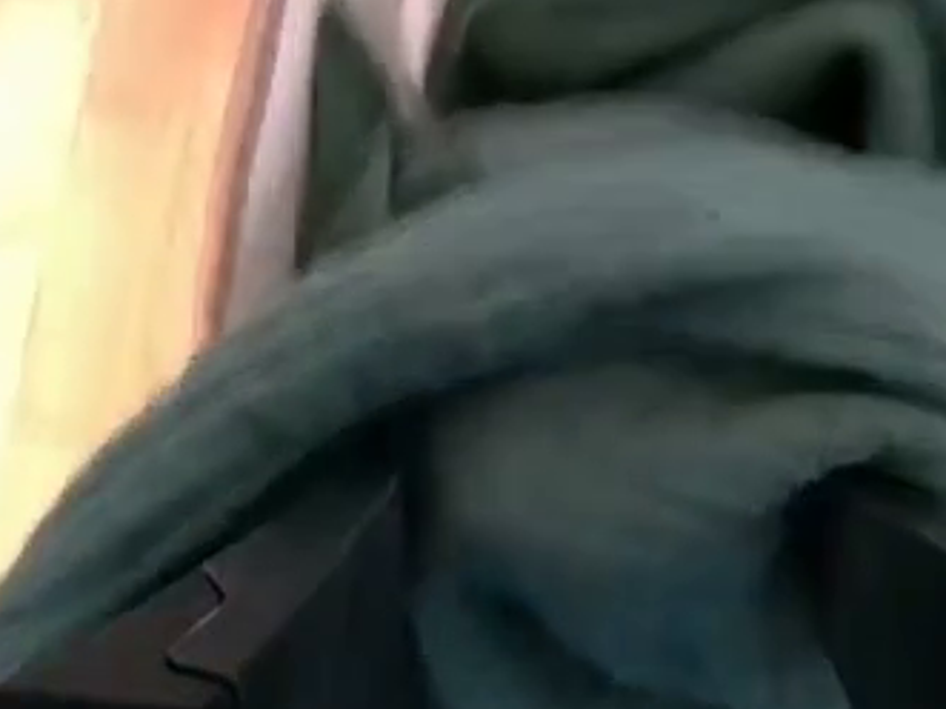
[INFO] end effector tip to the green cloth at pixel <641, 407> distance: 0.7 in
